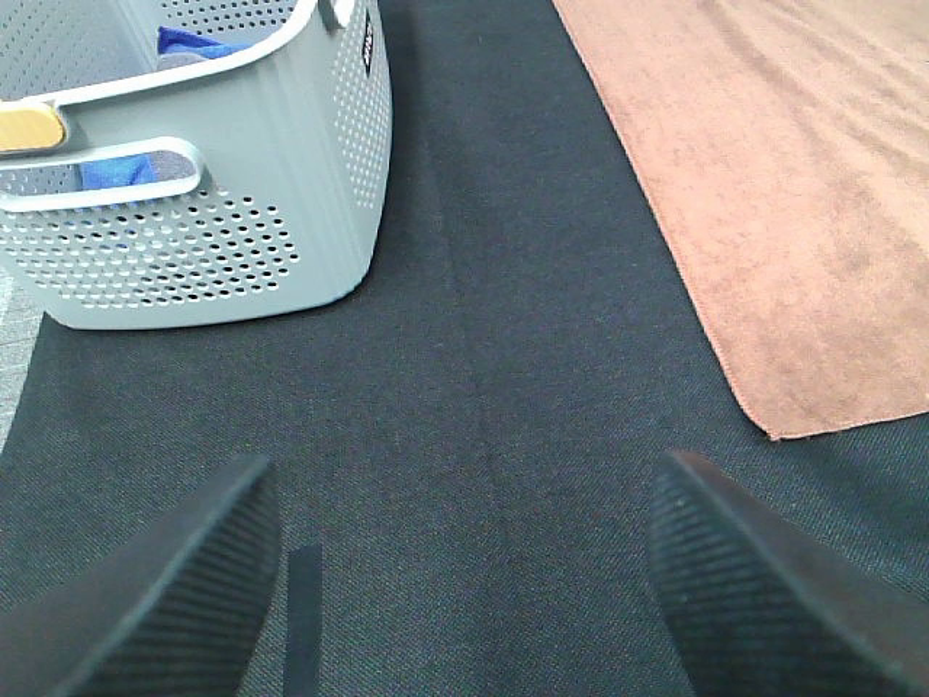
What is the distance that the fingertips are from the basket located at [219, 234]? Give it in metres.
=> 0.327
